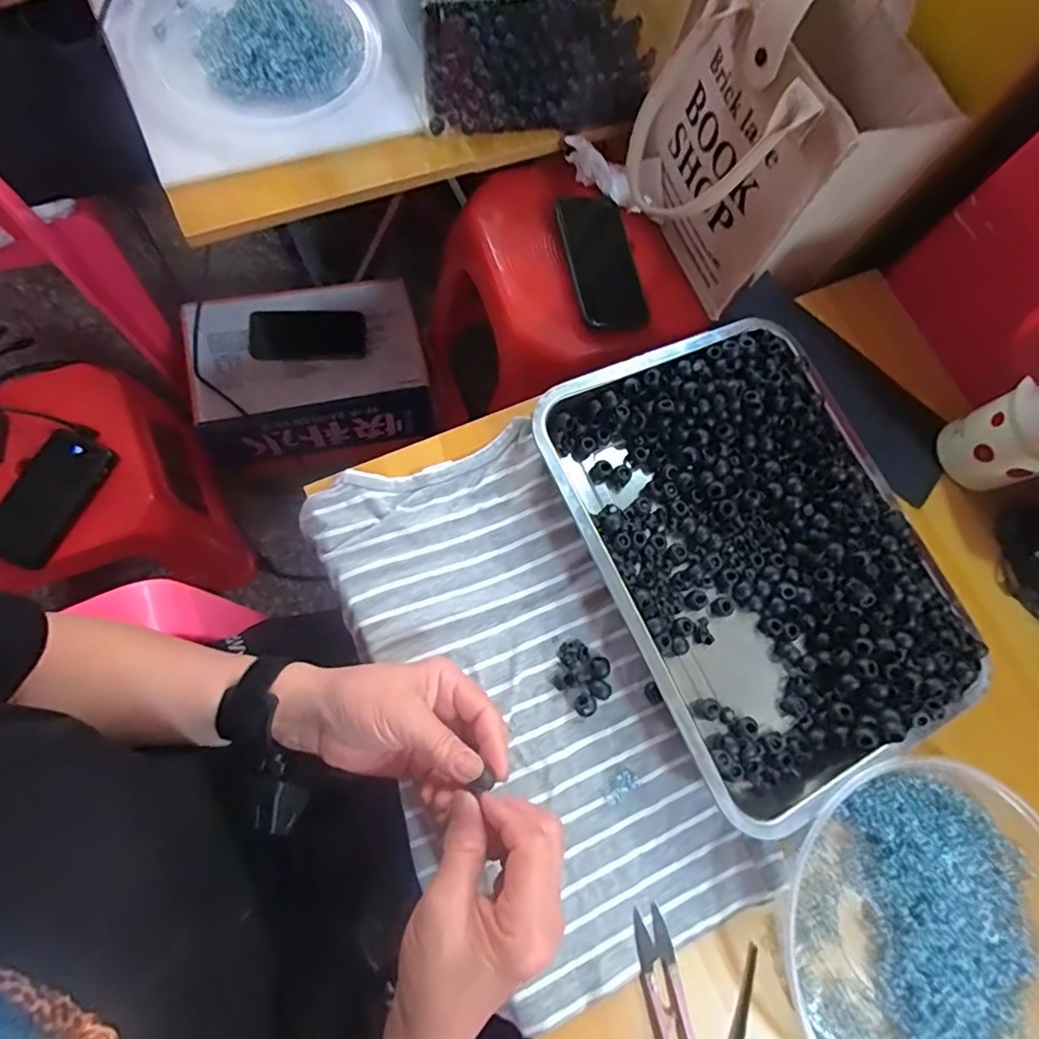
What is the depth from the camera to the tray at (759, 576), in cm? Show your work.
Opposite edges: (584, 374), (809, 821)
Real size across the view: about 38.0 cm
Size in the image = sqrt((809 - 584)^2 + (821 - 374)^2) = 500 px
Focal length: about 560 px
Distance from the camera = focal length * real size / size in the image = 560 * 38.0 / 500 = 42.6 cm
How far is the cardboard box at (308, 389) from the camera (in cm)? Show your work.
Opposite edges: (190, 395), (427, 365)
Real size across the view: about 36.8 cm
Size in the image = sqrt((427 - 190)^2 + (395 - 365)^2) = 239 px
Distance from the camera = focal length * real size / size in the image = 560 * 36.8 / 239 = 86.2 cm
